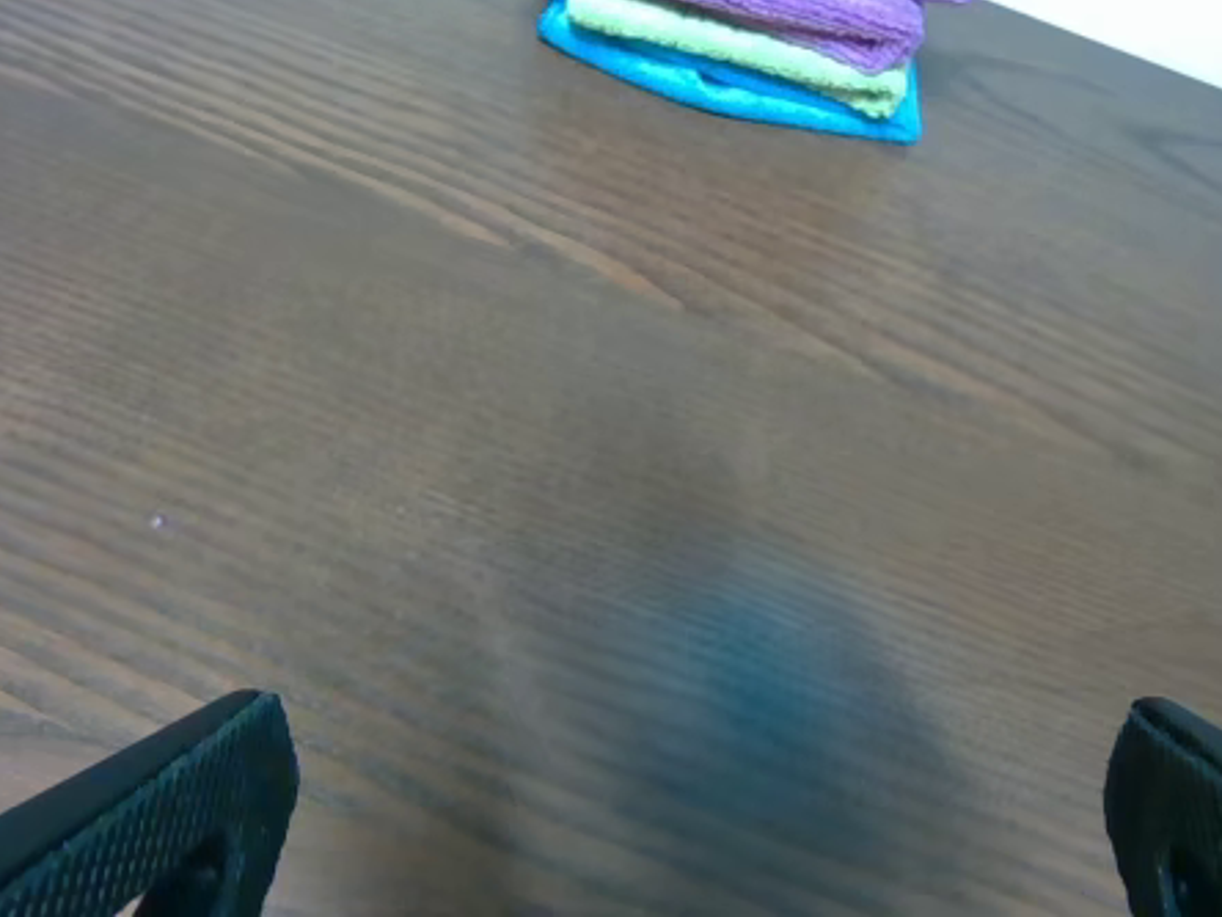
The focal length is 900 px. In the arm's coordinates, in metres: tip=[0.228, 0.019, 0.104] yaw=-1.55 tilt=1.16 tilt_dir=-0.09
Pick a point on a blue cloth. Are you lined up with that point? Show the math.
Blue cloth: pixel (714, 86)
Where the gripper would land if it went straight down: below the picture
Gap right in the picture: about 0.036 m
Gap up in the picture: about 0.316 m
Picture right, in the arm's axes = (cos(yaw), sin(yaw)) = (cos(-1.55), sin(-1.55)) = (0.021, -1.000)
Picture up, in the arm's axes = (-sin(yaw), cos(yaw)) = (1.000, 0.021)
Move = gap right * picture right + gap up * picture up = 0.036 * (0.021, -1.000) + 0.316 * (1.000, 0.021) = (0.317, -0.029) m
Goal = tip + move = (0.228, 0.019) + (0.317, -0.029) = (0.545, -0.010) m
Distance to move = sqrt(0.317^2 + (-0.029)^2) = 0.318 m
Lined up (within 0.02 m)? 0.318 >= 0.02, so no
